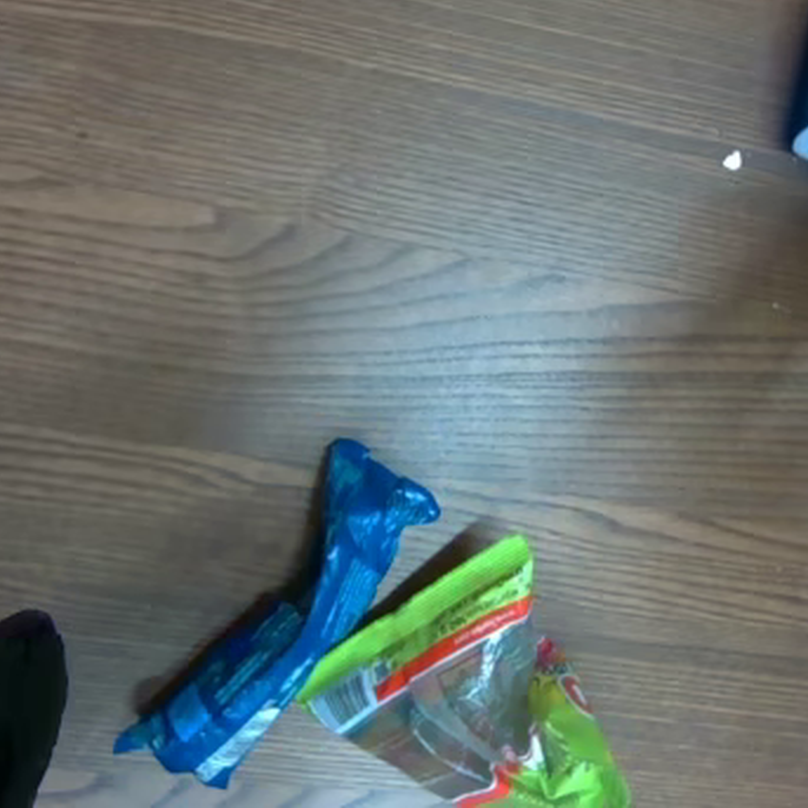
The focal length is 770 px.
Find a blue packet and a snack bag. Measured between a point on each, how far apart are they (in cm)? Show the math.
Blue packet: pixel (213, 717), depth ≈ 34.1 cm
Snack bag: pixel (444, 689), depth ≈ 34.5 cm
Gap across the image ≈ 10.4 cm
Depth gap = 34.5 − 34.1 = 0.4 cm
Straight-line distance = √(gap across the image² + depth gap²) = √(10.4² + 0.4²) = 10.4 cm
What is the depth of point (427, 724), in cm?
34.4
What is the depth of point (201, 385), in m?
0.38
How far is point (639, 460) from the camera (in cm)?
42.2
